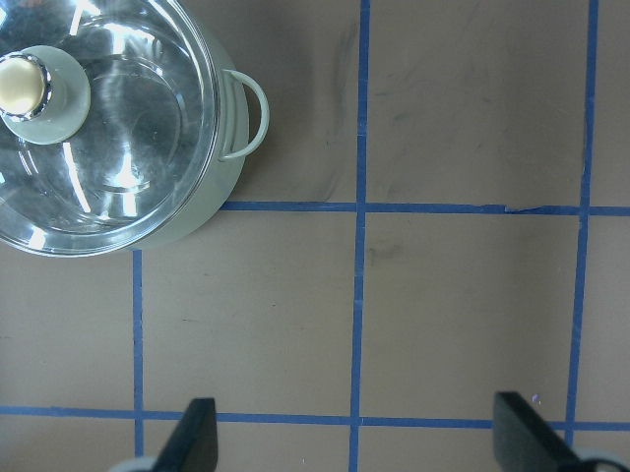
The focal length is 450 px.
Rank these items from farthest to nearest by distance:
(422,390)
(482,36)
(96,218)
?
(422,390)
(482,36)
(96,218)

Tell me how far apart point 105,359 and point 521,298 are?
46.2 cm

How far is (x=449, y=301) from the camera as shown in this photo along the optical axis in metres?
0.491

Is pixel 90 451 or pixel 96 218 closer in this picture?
pixel 96 218

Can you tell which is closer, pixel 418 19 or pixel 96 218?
pixel 96 218

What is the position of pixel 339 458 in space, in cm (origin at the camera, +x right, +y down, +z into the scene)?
(2.0, 25.3, 50.9)

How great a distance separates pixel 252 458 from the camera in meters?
0.512

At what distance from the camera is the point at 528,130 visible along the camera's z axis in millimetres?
474

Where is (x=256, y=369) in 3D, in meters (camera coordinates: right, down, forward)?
(-0.072, 0.151, 0.504)

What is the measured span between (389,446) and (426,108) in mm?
372

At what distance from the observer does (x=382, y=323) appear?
19.49 inches

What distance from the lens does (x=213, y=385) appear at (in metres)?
0.507

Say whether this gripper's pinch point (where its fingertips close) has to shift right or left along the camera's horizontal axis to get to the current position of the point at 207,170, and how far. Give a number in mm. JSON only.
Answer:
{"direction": "left", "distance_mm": 103}

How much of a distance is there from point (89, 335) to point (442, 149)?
0.437 meters

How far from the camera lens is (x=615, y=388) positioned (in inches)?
19.42

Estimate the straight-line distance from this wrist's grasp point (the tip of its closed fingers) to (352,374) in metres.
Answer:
0.355

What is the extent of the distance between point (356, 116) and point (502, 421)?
1.263ft

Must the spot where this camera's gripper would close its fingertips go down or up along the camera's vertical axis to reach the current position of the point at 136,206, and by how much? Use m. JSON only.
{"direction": "up", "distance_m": 0.082}

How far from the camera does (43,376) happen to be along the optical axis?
0.512 m

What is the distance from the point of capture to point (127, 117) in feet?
1.218

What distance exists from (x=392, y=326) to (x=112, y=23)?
0.394 metres

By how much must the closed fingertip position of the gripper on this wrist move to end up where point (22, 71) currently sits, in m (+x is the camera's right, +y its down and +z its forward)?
(-0.206, -0.166, 0.135)

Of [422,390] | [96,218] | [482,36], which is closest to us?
[96,218]

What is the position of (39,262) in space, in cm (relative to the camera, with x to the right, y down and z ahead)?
(-31.1, 3.2, 50.2)

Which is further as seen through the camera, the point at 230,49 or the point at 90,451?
the point at 90,451

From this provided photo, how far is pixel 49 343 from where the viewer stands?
50.9 cm

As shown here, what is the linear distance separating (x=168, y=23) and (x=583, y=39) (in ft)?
1.328
